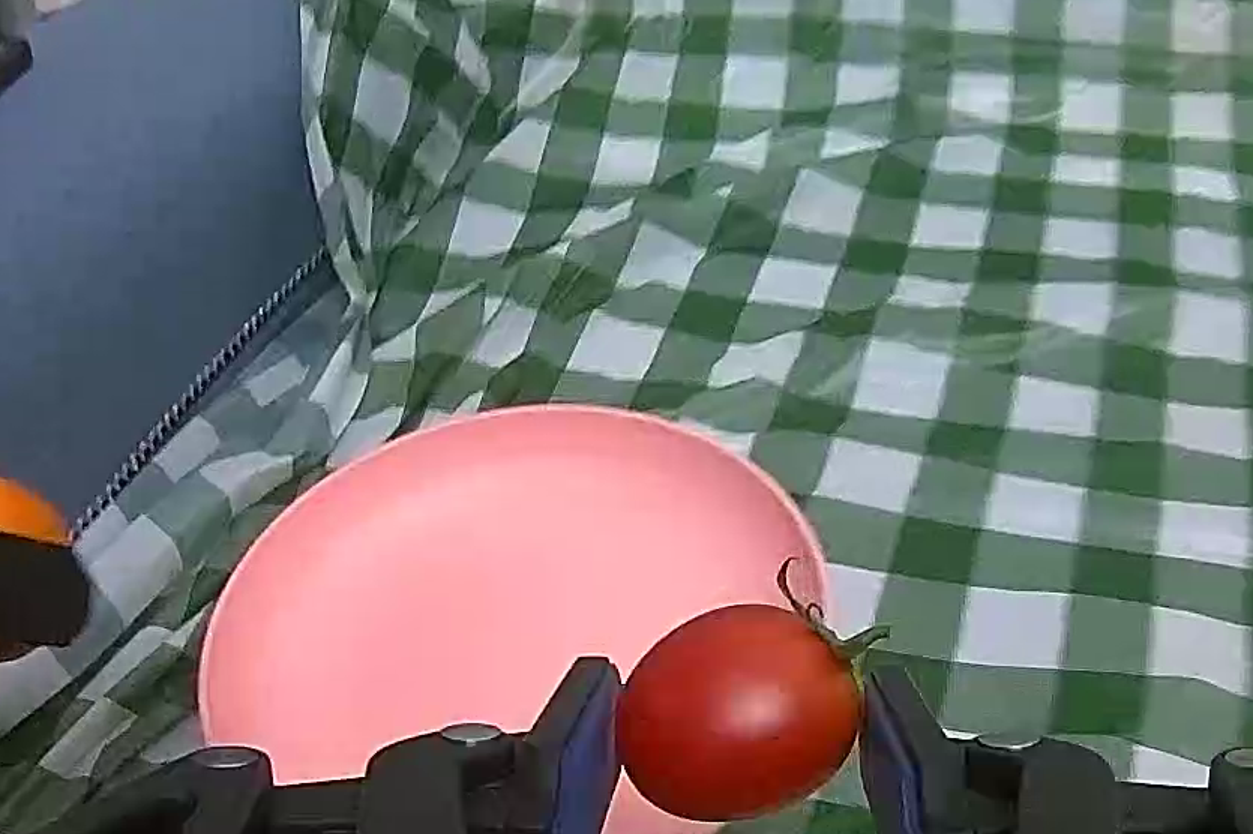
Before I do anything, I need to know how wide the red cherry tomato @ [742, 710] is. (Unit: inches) About 1.1in across.
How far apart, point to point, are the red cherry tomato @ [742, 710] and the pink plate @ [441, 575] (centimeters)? About 26.8cm apart.
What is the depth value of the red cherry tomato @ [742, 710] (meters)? I'd estimate 0.122m.
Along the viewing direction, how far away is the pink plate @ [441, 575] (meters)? Around 0.369m.
